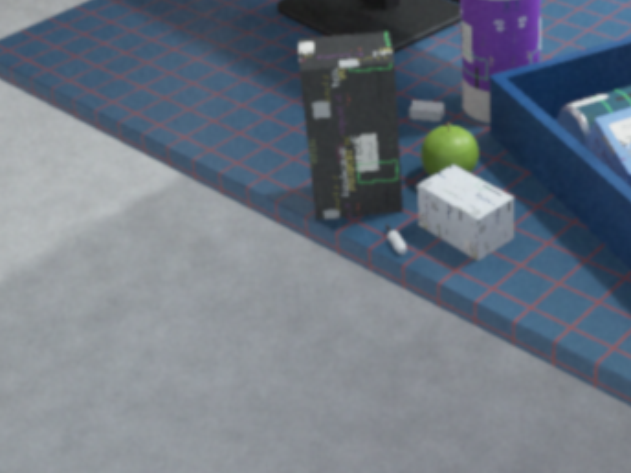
**The box near column 466, row 211 is how far from the camera?**
1.14 meters

**Tell me the distance between the camera and the spot at column 347, row 213.**
1.23 meters

**dist the spot at column 347, row 213 to the spot at column 72, row 182?**
1.70 meters

